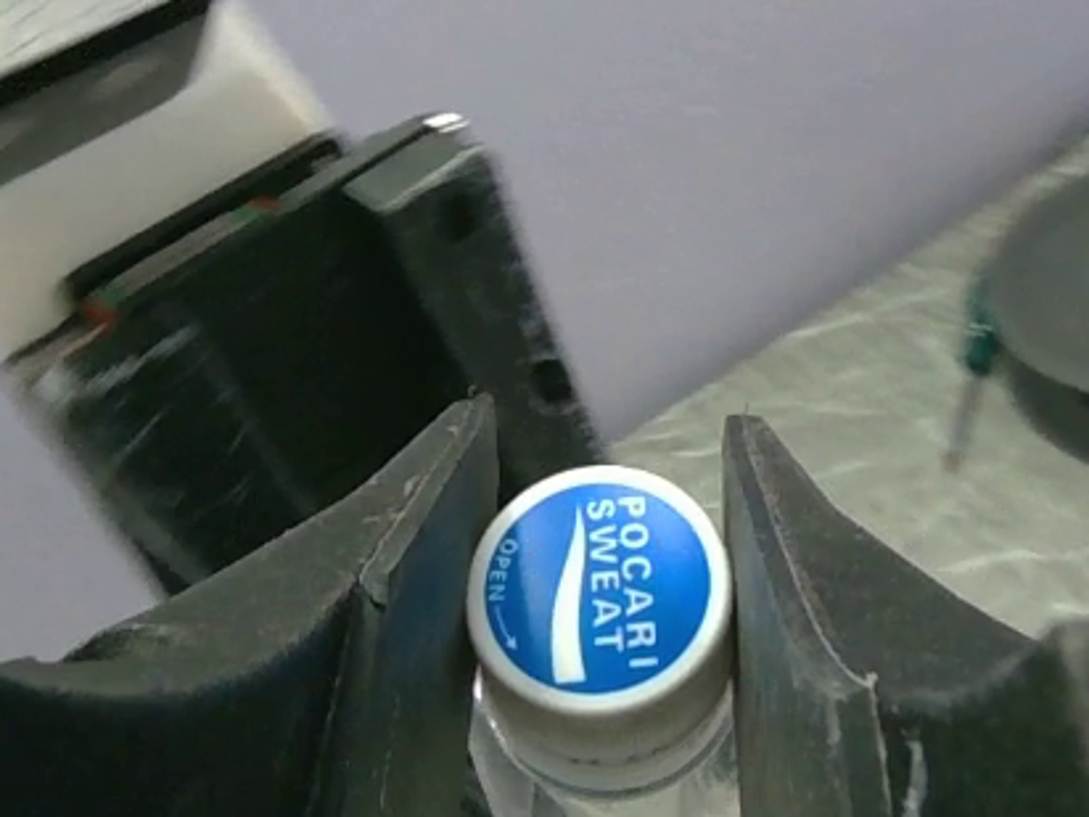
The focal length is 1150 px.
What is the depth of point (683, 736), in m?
0.124
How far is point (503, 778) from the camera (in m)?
0.169
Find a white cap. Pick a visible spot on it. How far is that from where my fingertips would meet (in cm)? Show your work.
Where the fingertips would meet: pixel (610, 435), depth ≈ 14.9 cm
White cap: pixel (598, 572), depth ≈ 12.6 cm
Forward = object depth − fingertip depth = 12.6 − 14.9 = -2.3 cm
Right of the fingertips ≈ 0.0 cm
Down from the fingertips ≈ 1.2 cm
Total distance = √(forward² + right² + down²) = √((-2.3)² + 0.0² + 1.2²) = 2.6 cm
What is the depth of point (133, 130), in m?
0.166
